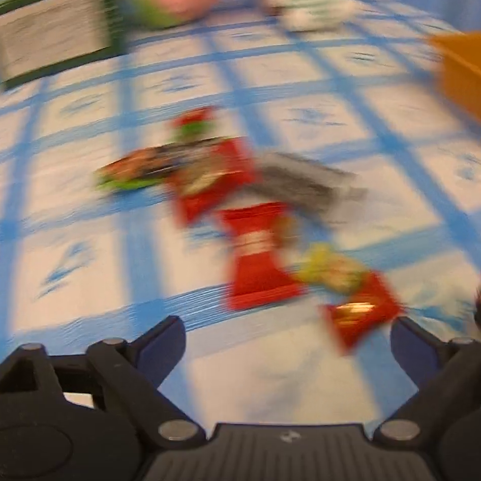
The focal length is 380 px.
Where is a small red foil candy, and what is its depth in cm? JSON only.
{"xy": [259, 280], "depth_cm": 22.9}
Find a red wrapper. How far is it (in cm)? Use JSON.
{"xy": [230, 161], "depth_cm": 26.6}
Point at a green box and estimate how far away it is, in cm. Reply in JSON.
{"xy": [58, 21], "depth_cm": 37.2}
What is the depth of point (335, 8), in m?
0.49
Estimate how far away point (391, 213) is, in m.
0.29
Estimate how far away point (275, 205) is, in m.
0.25
